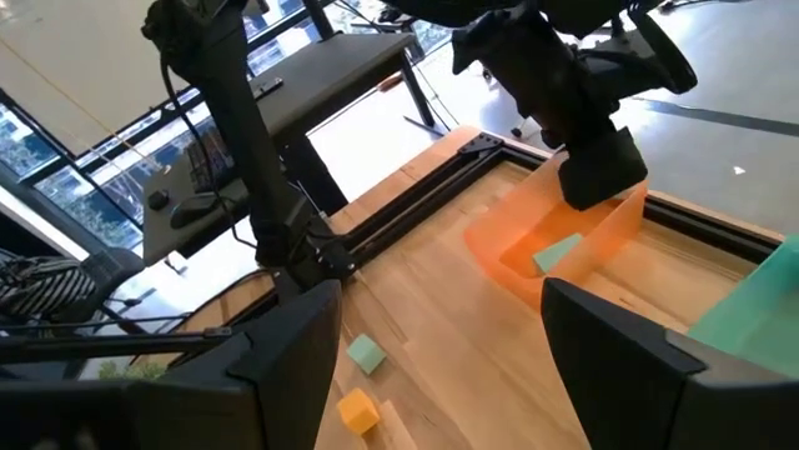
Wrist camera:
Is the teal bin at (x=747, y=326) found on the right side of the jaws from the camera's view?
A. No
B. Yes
B. Yes
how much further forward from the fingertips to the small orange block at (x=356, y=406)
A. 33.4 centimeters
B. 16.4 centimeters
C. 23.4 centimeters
C. 23.4 centimeters
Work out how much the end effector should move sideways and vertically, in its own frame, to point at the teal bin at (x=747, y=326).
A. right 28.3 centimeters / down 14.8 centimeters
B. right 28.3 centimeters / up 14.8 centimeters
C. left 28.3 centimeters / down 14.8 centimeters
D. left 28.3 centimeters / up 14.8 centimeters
A. right 28.3 centimeters / down 14.8 centimeters
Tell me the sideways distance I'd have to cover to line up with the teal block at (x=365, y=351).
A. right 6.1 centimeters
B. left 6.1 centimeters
B. left 6.1 centimeters
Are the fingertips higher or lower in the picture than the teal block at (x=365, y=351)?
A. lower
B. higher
B. higher
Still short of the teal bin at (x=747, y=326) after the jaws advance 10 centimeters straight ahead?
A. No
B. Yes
B. Yes
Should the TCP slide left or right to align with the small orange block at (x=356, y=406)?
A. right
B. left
B. left
